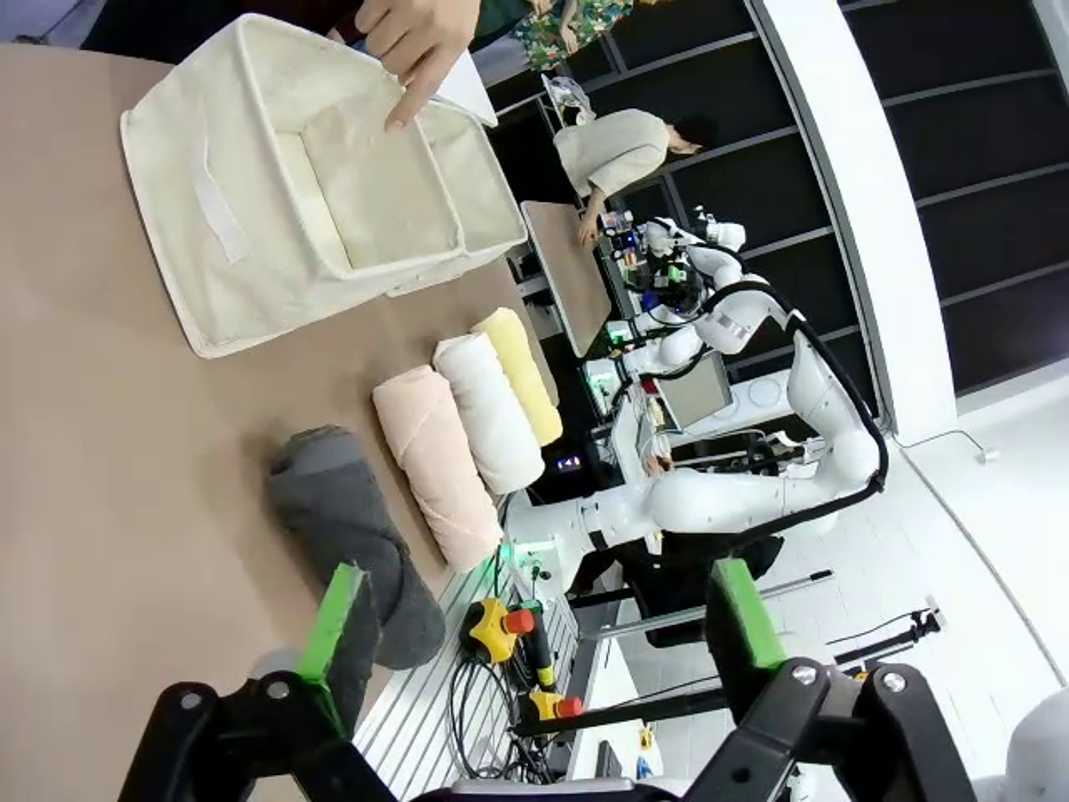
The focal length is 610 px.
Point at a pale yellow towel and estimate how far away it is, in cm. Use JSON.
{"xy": [513, 333], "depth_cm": 89.9}
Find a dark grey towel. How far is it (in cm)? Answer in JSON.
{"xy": [324, 493], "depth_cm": 41.0}
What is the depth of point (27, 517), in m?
0.239
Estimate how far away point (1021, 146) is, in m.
3.123
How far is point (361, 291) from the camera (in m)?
0.469
